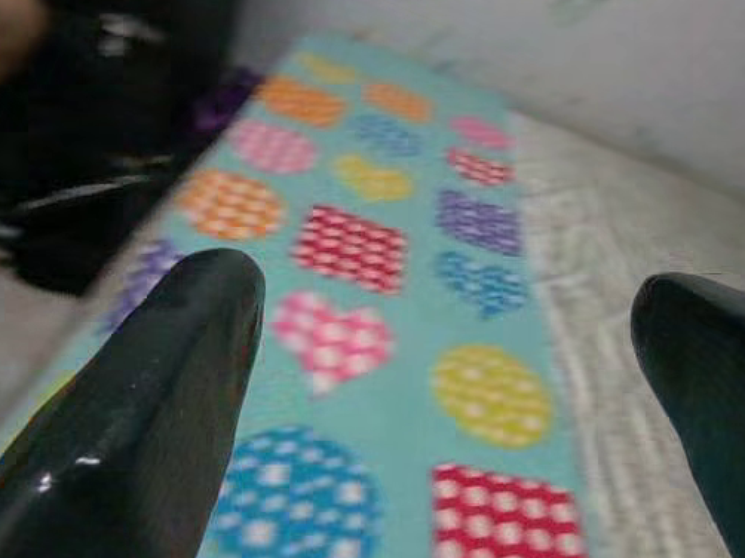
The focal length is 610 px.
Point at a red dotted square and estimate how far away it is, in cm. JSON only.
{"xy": [340, 244], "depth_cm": 74.3}
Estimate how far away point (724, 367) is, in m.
0.077
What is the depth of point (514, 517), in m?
0.515
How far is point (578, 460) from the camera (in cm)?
59.4
